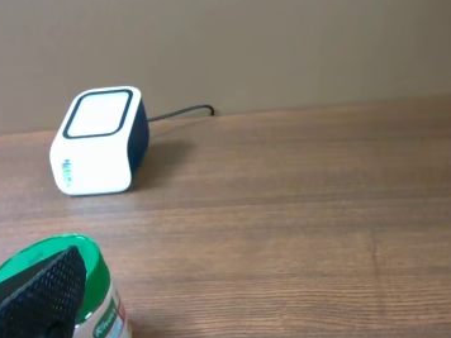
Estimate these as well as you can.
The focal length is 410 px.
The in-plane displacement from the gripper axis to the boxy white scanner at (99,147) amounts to 0.205 meters left and 0.145 meters down.
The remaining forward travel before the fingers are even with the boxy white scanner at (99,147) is 0.327 meters.
